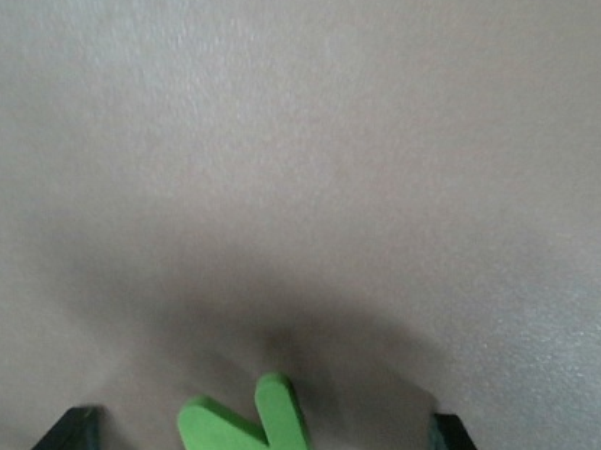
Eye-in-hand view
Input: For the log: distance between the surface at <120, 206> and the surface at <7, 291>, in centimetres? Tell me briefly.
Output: I'd say 3.7cm.
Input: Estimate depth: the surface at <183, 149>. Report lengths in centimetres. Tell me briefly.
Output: About 14.2cm from the camera.
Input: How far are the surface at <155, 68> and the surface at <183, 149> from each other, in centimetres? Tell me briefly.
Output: Roughly 2.1cm.
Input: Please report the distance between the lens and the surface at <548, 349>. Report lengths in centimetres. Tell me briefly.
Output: About 14.8cm.
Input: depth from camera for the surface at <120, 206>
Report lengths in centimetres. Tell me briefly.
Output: Its depth is about 14.3cm.
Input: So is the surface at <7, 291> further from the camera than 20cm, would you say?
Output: no
